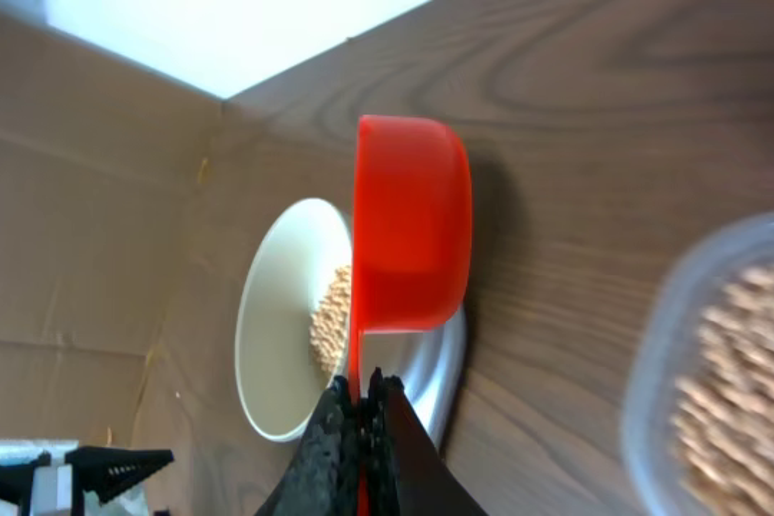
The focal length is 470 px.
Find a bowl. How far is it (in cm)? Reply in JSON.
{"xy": [304, 248], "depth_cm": 38.8}
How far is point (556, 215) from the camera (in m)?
0.286
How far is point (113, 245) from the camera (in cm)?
97.6
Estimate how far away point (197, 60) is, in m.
0.825
